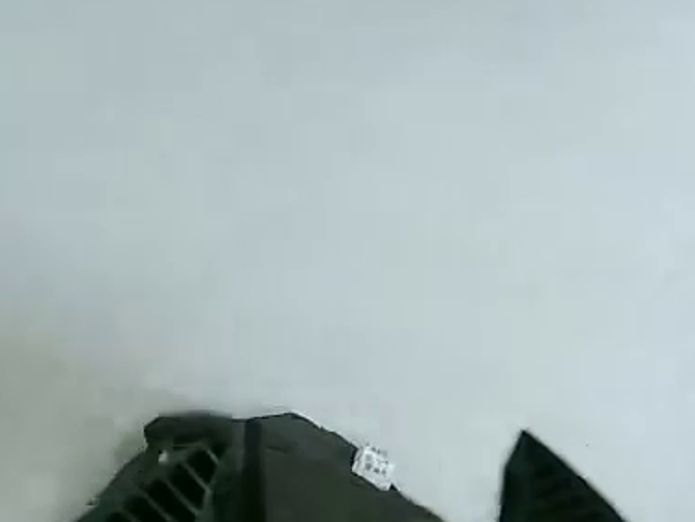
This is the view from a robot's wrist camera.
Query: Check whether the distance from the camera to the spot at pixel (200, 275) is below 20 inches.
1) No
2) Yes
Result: 2
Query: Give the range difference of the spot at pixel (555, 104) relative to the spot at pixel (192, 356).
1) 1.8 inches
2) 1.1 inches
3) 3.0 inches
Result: 3
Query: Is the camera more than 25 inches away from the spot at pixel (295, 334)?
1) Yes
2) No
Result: 2
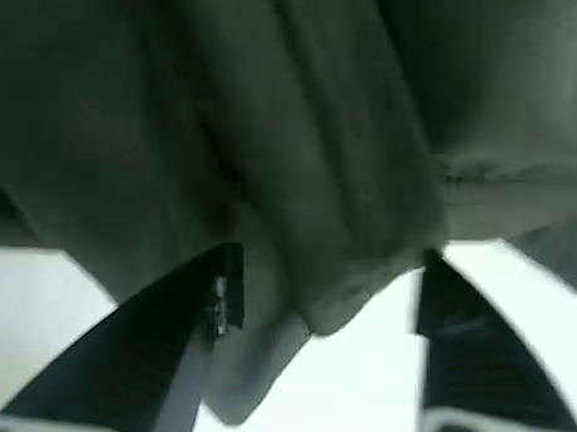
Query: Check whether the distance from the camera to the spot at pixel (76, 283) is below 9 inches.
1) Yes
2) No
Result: 1
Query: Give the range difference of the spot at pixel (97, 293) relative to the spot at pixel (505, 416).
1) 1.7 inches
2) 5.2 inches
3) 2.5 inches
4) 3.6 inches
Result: 4
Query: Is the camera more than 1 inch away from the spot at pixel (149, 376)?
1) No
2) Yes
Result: 2
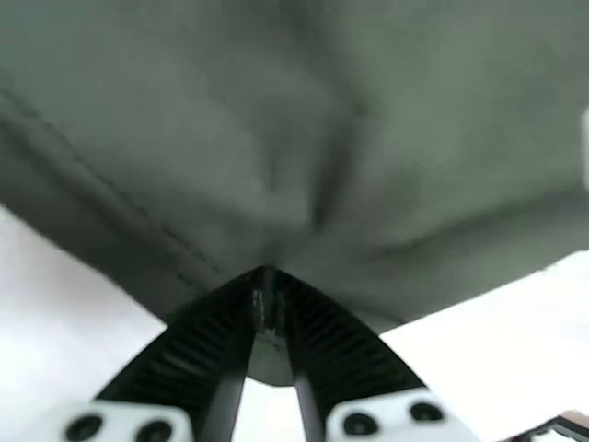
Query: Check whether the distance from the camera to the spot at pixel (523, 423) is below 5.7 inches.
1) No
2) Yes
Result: 1
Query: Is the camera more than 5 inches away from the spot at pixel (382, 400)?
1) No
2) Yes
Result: 1
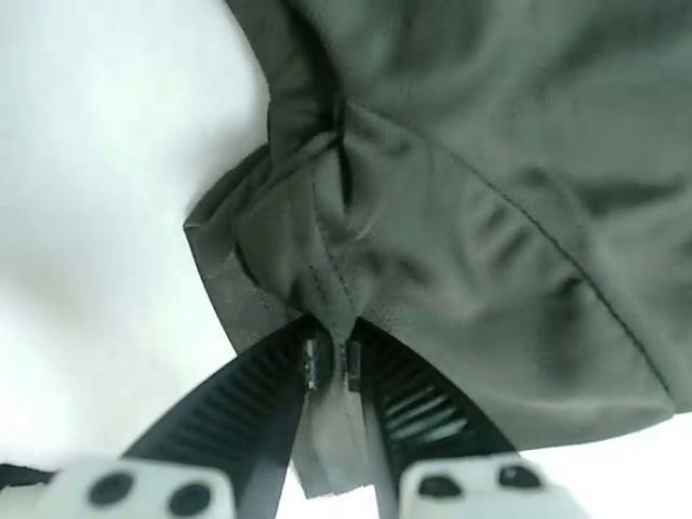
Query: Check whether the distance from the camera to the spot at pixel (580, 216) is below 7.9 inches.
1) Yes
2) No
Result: 1
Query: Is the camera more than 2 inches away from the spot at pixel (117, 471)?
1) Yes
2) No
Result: 1
